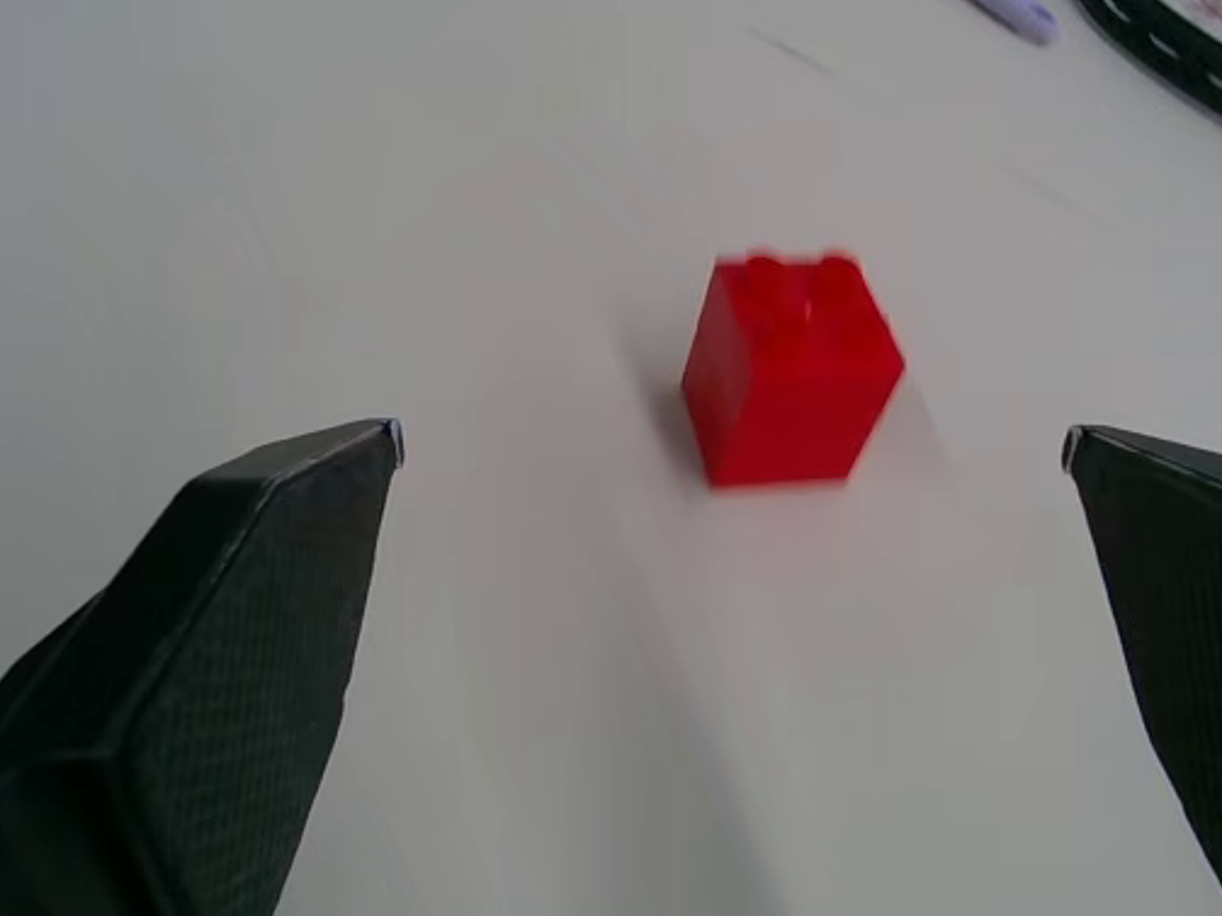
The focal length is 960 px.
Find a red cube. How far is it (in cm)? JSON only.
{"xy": [793, 372], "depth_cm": 17.6}
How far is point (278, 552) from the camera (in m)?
0.071
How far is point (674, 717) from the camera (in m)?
0.160
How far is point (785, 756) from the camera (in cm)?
15.8
